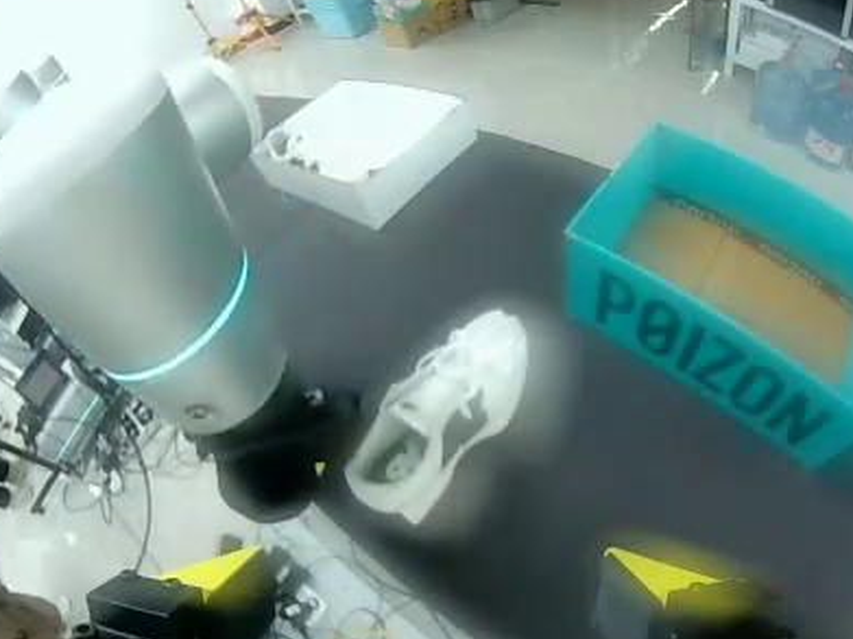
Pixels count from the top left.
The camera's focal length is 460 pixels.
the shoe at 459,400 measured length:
276 millimeters
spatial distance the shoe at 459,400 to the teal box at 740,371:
318 millimeters
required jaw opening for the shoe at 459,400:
109 millimeters
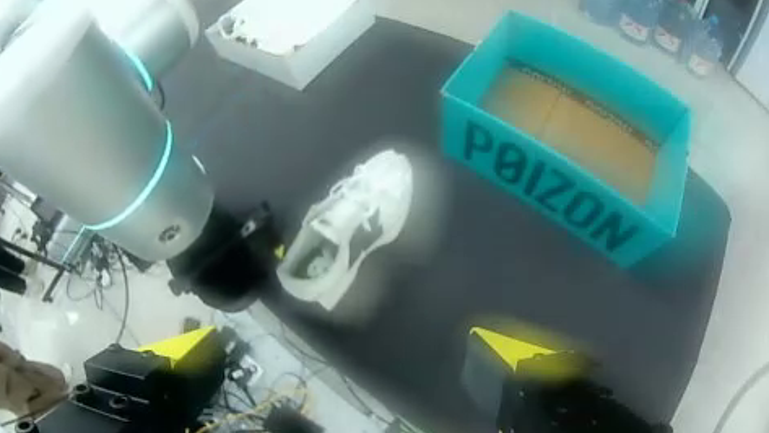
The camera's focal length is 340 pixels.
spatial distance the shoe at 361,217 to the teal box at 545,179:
283 millimeters
